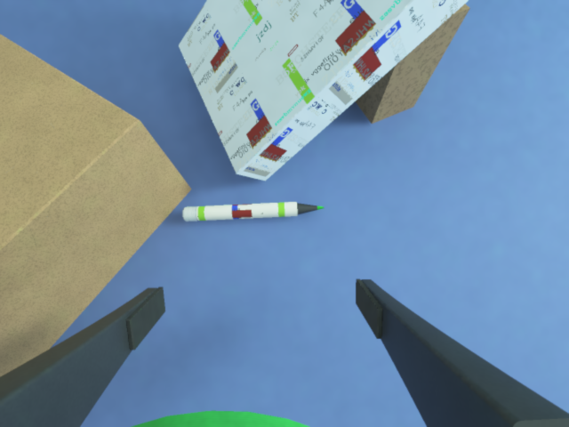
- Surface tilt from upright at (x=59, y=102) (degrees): 90
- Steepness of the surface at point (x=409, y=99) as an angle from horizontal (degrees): 90
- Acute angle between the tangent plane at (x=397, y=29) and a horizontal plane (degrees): 90
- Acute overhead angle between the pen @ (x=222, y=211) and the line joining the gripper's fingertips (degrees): 0
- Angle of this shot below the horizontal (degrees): 68
